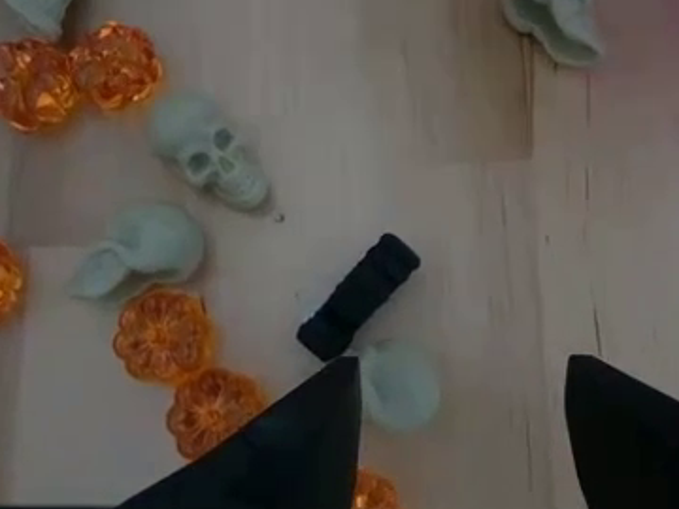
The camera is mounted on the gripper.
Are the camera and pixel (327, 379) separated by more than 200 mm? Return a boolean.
false
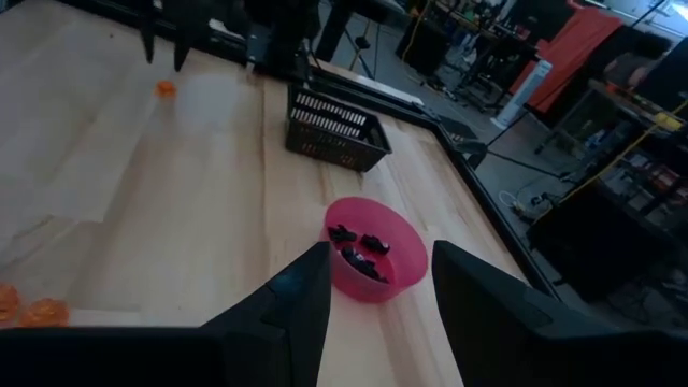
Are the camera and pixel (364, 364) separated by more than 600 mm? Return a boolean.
false
